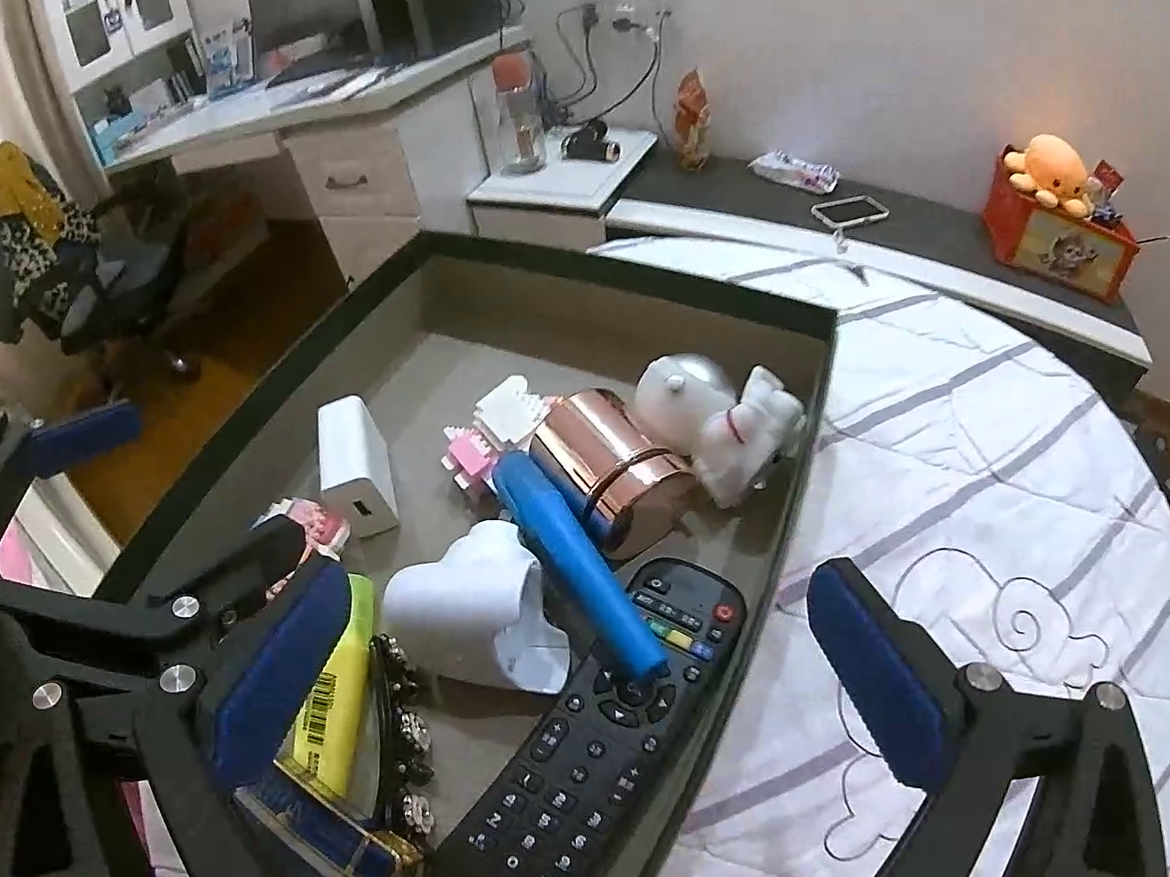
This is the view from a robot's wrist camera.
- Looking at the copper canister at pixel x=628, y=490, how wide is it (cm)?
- I'd estimate 4cm.
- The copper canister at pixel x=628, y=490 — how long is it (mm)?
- I'd guess 65mm.
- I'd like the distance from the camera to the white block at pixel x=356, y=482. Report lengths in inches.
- I'd estimate 8in.
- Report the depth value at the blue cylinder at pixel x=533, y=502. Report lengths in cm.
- Around 19cm.
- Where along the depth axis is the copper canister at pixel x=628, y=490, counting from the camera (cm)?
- I'd estimate 18cm.
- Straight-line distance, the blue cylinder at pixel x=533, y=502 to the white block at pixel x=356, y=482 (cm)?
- They're about 7cm apart.
